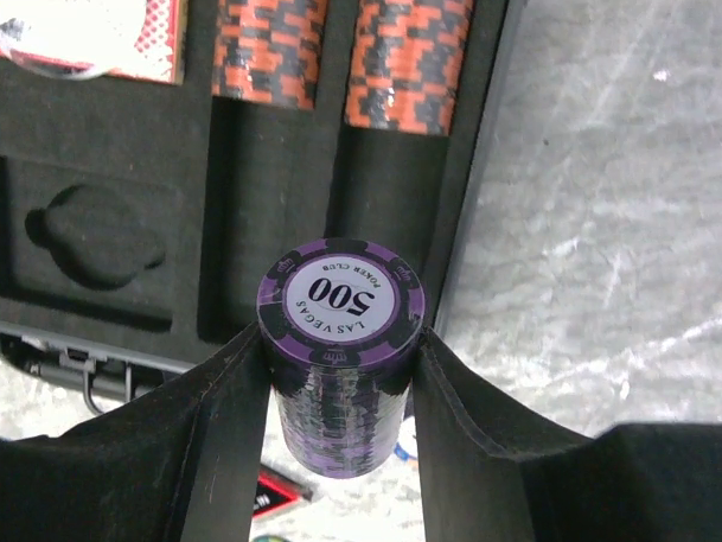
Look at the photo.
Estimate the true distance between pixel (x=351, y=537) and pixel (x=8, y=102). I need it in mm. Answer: 293 mm
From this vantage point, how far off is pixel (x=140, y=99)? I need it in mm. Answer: 200 mm
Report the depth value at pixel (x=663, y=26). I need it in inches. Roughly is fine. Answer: 8 in
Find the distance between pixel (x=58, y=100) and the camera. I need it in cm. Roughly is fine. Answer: 20 cm
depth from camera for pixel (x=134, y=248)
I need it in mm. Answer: 240 mm
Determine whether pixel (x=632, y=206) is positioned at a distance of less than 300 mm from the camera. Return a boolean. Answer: true
